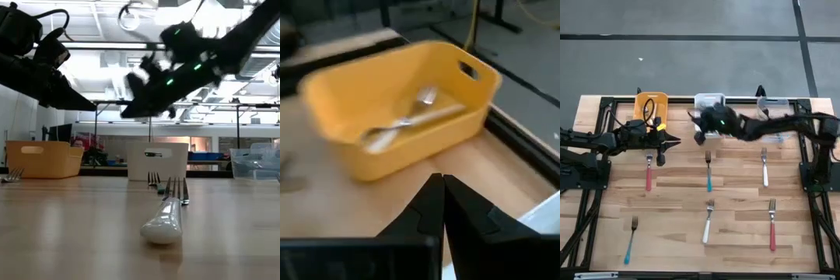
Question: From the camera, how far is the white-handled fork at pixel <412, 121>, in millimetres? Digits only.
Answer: 340

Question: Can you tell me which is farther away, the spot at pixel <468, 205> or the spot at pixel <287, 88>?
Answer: spot at pixel <287, 88>

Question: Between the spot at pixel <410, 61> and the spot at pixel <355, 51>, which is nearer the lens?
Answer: spot at pixel <410, 61>

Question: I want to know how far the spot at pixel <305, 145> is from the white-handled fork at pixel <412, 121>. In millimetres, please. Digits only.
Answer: 144

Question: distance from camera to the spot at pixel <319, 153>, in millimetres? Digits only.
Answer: 319

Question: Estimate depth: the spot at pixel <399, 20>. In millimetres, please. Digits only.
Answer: 3136

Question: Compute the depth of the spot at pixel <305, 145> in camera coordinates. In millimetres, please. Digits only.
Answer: 331

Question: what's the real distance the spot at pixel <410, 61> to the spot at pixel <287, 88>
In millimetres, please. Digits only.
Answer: 214

